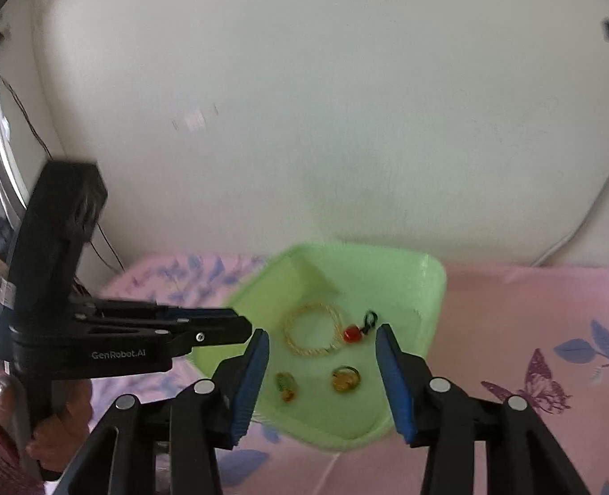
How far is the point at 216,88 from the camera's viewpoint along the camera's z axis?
244 millimetres

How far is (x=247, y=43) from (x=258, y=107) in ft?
0.224

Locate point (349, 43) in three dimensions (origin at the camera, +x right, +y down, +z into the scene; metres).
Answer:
(0.032, -0.163, 0.171)

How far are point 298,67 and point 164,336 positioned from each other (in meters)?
0.223

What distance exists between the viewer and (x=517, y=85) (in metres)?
0.128

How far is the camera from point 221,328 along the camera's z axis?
0.149 m

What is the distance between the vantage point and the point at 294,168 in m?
0.269

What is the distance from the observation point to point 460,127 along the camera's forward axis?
0.173 m

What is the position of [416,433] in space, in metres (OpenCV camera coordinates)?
(0.030, 0.050, 0.057)

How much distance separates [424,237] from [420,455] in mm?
193

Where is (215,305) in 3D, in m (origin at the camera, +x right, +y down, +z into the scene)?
(-0.114, 0.073, 0.332)

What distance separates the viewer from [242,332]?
166 mm

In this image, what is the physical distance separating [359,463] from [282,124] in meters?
0.283

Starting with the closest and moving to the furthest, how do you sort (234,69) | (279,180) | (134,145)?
(234,69) < (279,180) < (134,145)

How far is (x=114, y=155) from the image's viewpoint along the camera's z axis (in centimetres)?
39.6

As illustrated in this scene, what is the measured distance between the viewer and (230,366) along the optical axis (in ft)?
0.288

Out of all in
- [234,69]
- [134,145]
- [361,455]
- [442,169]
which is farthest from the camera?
[134,145]

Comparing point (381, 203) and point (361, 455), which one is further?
point (381, 203)

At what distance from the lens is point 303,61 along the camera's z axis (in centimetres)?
19.6

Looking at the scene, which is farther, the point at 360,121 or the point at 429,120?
the point at 360,121

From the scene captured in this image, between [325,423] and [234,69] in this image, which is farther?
[234,69]

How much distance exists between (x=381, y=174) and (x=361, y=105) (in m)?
0.064

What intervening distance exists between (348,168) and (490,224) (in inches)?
5.52
